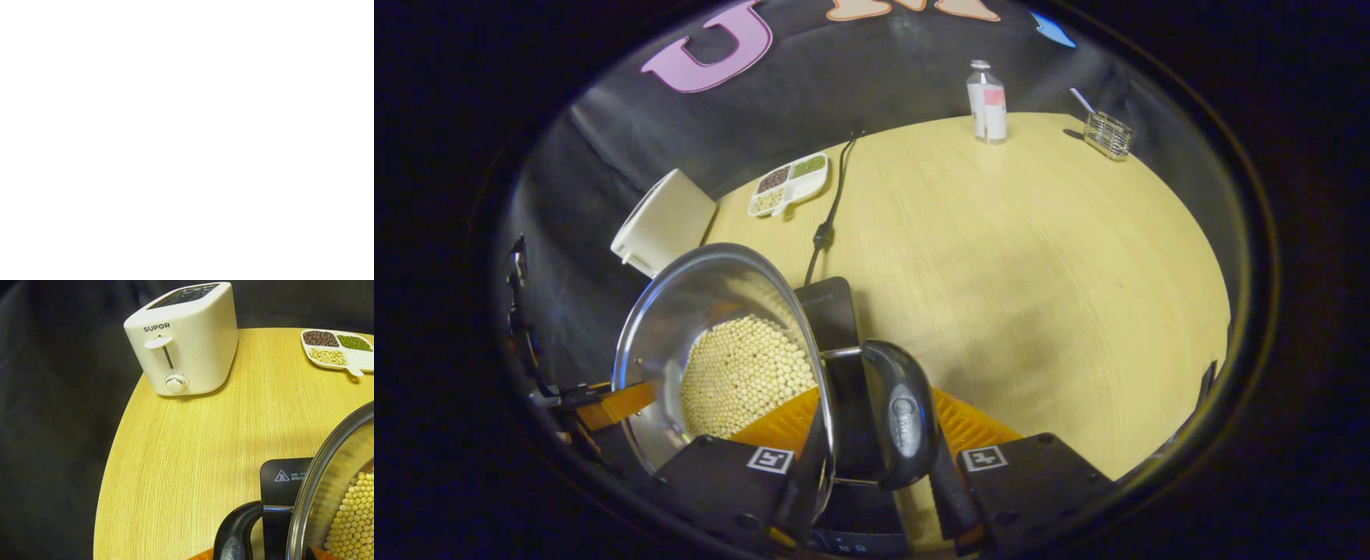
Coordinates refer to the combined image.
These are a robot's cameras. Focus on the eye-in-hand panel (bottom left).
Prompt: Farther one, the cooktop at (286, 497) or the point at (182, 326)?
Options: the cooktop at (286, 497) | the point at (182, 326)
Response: the point at (182, 326)

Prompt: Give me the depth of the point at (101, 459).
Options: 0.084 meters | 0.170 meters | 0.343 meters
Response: 0.343 meters

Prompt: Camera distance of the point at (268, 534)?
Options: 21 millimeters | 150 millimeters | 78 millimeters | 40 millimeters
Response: 150 millimeters

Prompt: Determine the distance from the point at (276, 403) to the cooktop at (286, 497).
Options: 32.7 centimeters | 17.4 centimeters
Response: 17.4 centimeters

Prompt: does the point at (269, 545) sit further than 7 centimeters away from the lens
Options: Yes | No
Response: Yes

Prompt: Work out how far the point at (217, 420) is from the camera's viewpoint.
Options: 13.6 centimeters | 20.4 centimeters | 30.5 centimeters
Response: 30.5 centimeters

